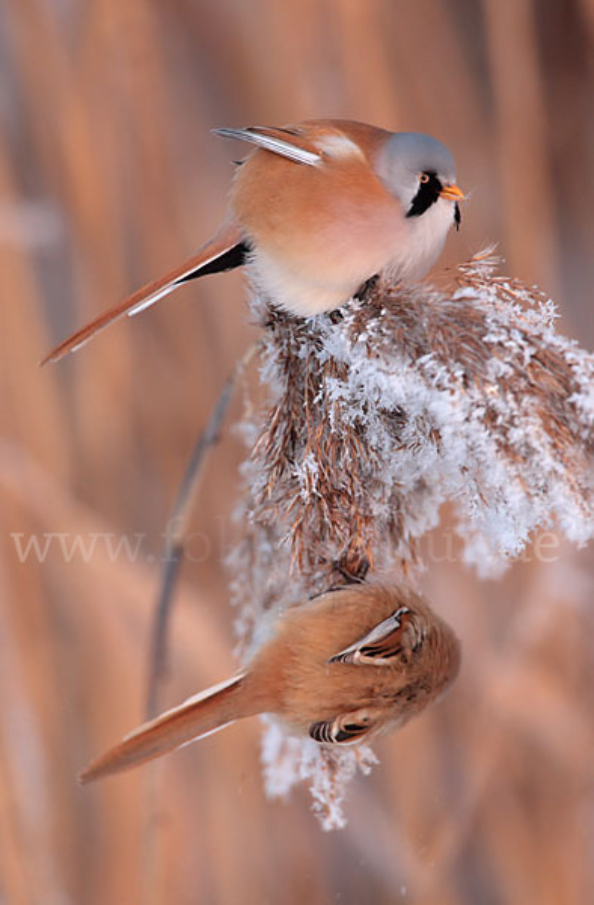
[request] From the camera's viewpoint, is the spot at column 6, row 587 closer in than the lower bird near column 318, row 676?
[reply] No
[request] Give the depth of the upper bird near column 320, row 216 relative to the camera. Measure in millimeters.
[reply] About 348 millimetres
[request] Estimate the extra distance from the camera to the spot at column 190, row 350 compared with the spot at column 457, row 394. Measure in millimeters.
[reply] About 157 millimetres
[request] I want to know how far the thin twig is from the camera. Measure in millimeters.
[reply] About 366 millimetres
